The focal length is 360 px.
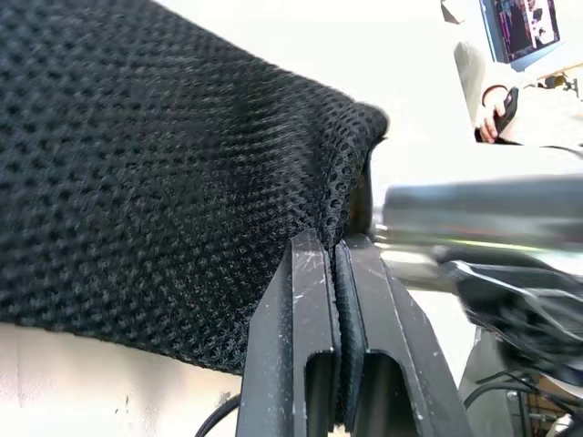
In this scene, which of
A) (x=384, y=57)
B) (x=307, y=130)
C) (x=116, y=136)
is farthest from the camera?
(x=384, y=57)

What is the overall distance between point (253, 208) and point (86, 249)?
0.149 ft

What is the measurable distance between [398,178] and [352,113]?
0.95 inches

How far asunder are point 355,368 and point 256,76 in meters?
0.091

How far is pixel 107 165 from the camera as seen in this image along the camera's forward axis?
82 millimetres

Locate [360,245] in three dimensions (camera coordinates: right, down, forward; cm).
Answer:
(1.6, 0.6, 8.5)

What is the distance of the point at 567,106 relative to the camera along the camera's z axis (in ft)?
2.686

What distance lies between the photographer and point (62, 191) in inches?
2.99

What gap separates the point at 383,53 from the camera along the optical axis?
30.5 cm

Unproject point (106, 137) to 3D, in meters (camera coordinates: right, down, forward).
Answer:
(-0.043, -0.019, 0.083)

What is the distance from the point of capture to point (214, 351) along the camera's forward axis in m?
0.086

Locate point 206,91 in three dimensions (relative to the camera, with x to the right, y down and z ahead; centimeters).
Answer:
(-2.4, -3.6, 10.2)

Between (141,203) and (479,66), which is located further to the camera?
(479,66)

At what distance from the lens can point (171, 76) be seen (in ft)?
0.314

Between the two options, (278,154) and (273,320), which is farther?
(278,154)

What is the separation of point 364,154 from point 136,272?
0.214 feet

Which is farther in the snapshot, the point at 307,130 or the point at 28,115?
the point at 307,130

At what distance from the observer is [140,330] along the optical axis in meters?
0.081

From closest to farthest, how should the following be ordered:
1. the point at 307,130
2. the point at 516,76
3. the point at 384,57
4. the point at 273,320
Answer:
the point at 273,320, the point at 307,130, the point at 384,57, the point at 516,76

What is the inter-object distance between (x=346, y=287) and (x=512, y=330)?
0.042 metres

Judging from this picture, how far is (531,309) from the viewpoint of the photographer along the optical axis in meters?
0.075

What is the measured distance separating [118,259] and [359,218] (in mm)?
59

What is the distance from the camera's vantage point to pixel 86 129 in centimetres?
8.1
